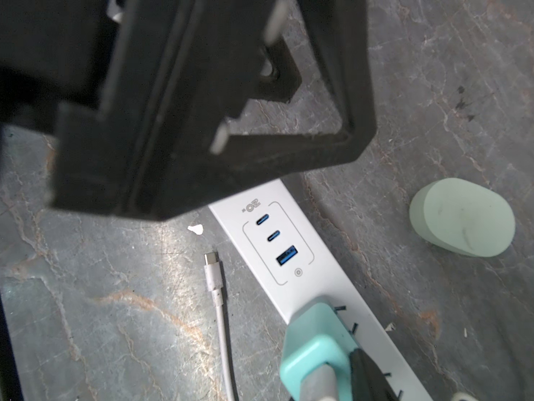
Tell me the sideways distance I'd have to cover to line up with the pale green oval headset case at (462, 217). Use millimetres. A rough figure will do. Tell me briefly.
Around 118 millimeters right.

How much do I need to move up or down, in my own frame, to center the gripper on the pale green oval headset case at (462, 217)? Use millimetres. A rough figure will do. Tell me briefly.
7 millimeters up in the wrist view.

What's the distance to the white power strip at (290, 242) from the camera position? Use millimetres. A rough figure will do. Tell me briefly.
Depth: 145 millimeters.

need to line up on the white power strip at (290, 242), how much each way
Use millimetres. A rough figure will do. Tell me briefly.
6 millimeters left and 9 millimeters up.

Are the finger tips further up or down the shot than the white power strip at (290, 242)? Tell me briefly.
In the shot, the finger tips appear further down.

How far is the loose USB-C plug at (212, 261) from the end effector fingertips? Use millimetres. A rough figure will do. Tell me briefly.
About 90 millimeters straight-line.

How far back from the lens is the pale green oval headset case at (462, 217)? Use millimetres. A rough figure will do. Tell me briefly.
Depth: 177 millimeters.

